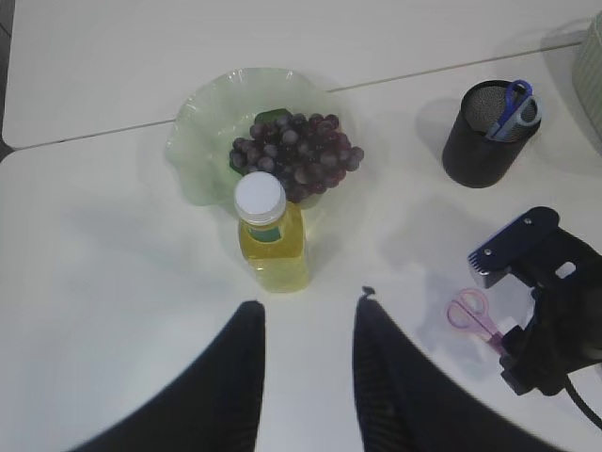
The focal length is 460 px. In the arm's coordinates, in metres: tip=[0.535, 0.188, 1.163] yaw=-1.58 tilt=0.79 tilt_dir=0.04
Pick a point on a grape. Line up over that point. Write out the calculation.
Grape: pixel (296, 155)
Going straight down, the gripper lands at: (326, 401)
Error right in the picture ~ -0.029 m
Error up in the picture ~ 0.263 m
Picture right, in the arm's axes = (cos(yaw), sin(yaw)) = (cos(-1.58), sin(-1.58)) = (-0.009, -1.000)
Picture up, in the arm's axes = (-sin(yaw), cos(yaw)) = (1.000, -0.009)
Move = error right * picture right + error up * picture up = -0.029 * (-0.009, -1.000) + 0.263 * (1.000, -0.009) = (0.263, 0.027) m
New position = tip + move = (0.535, 0.188) + (0.263, 0.027) = (0.798, 0.215) m
Distance to move = sqrt(0.263**2 + 0.027**2) = 0.264 m
Lined up before moving (within 0.02 m)? 0.264 >= 0.02, so no
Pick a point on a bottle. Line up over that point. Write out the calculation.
Bottle: pixel (268, 236)
Going straight down, the gripper lands at: (326, 401)
Error right in the picture ~ -0.047 m
Error up in the picture ~ 0.127 m
Picture right, in the arm's axes = (cos(yaw), sin(yaw)) = (cos(-1.58), sin(-1.58)) = (-0.009, -1.000)
Picture up, in the arm's axes = (-sin(yaw), cos(yaw)) = (1.000, -0.009)
Move = error right * picture right + error up * picture up = -0.047 * (-0.009, -1.000) + 0.127 * (1.000, -0.009) = (0.127, 0.046) m
New position = tip + move = (0.535, 0.188) + (0.127, 0.046) = (0.662, 0.234) m
Distance to move = sqrt(0.127**2 + 0.046**2) = 0.135 m
Lined up before moving (within 0.02 m)? 0.135 >= 0.02, so no
